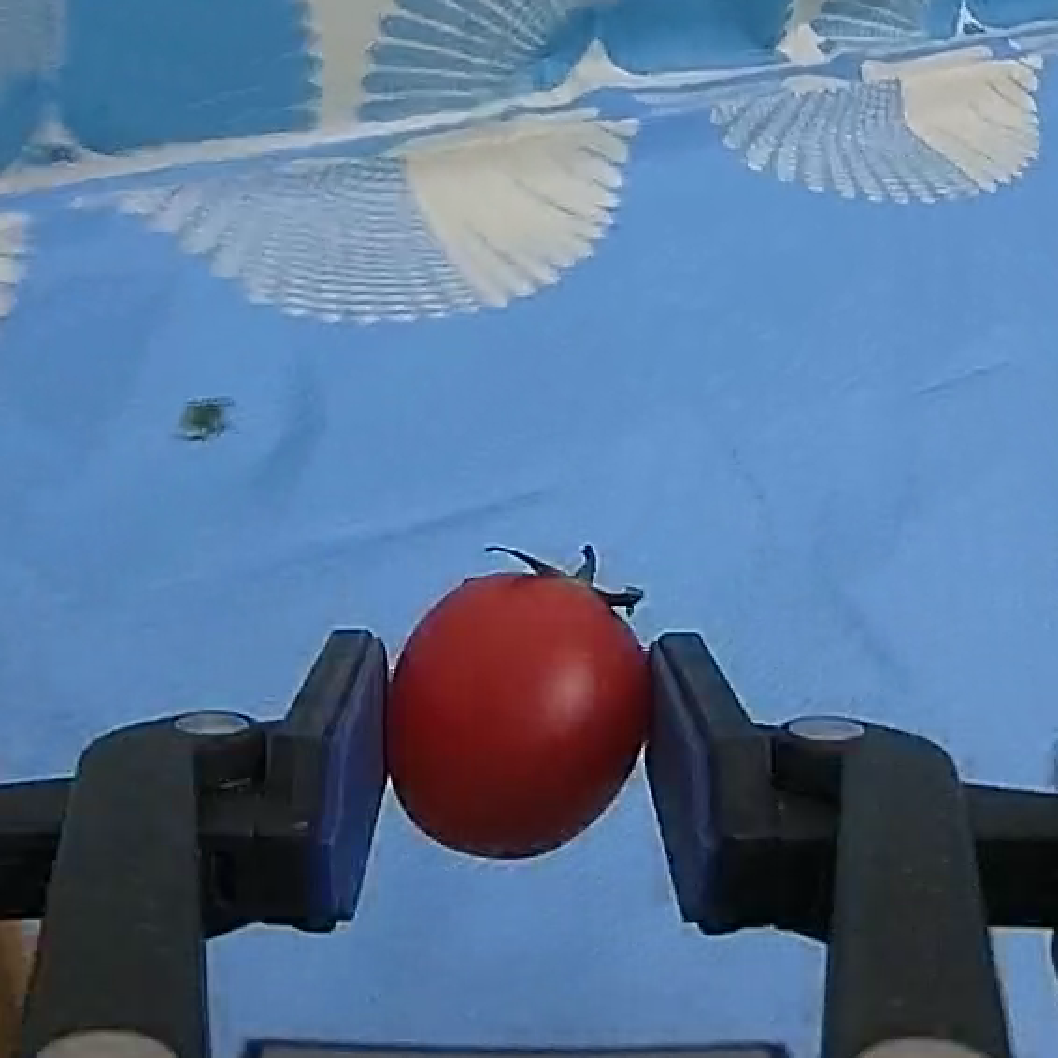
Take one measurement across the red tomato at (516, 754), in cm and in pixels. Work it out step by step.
Actual size ≈ 3.1 cm
Endpoints: (516, 572), (516, 857)
Size in pixels = 857 - 572 = 285 px
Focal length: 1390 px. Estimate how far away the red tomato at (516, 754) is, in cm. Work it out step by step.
Depth = focal length × actual size / size in pixels = 1390 × 3.1 / 285 = 15.1 cm
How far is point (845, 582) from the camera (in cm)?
51.8
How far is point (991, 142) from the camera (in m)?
0.78
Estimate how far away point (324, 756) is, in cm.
11.0
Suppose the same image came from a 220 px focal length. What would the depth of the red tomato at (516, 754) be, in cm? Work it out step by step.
Depth = focal length × actual size / size in pixels = 220 × 3.1 / 285 = 2.4 cm
